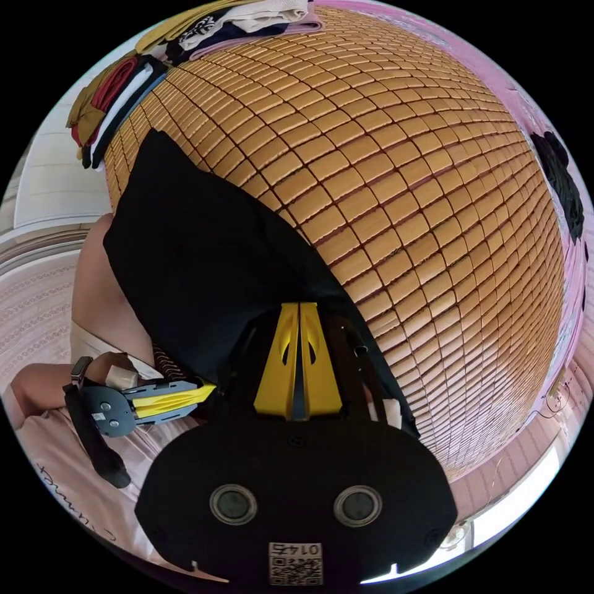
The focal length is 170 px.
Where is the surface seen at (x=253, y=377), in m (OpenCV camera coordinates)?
(-0.019, 0.032, 0.069)

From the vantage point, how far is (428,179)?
11.6 cm

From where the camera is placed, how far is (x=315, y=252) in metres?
0.154

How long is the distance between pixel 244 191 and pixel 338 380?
181 mm

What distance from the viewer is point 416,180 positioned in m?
0.120

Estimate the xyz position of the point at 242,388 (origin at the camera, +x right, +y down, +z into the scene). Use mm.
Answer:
(-23, 35, 64)

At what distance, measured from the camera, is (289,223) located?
0.510 ft

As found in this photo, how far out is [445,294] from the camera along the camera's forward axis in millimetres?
144

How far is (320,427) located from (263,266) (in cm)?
14.3

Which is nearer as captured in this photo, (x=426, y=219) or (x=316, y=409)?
(x=316, y=409)

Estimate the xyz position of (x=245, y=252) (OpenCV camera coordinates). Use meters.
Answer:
(-0.051, -0.049, 0.161)

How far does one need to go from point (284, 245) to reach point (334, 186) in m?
0.074

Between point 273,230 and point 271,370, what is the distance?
127 mm

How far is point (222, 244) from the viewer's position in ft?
0.530

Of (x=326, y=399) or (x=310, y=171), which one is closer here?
(x=326, y=399)

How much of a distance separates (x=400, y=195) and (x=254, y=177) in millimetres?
144

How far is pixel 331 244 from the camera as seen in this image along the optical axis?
0.511 feet

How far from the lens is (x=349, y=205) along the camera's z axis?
0.460 ft

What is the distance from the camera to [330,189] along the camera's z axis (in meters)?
0.139

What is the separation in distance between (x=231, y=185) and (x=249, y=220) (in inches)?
1.84
